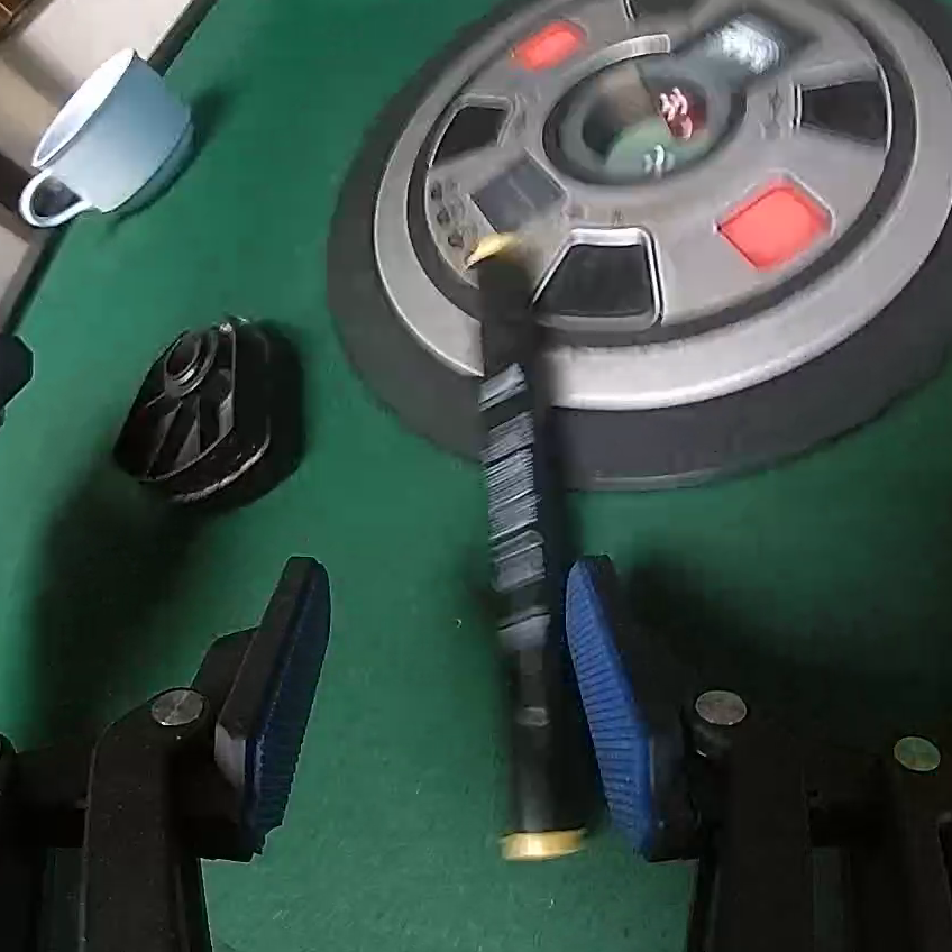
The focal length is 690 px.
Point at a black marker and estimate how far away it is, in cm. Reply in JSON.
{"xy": [549, 761], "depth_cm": 12.1}
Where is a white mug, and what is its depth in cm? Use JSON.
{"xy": [112, 148], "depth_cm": 32.6}
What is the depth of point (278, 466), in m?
0.211
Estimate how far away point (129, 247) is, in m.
0.350
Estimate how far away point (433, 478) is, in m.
0.178
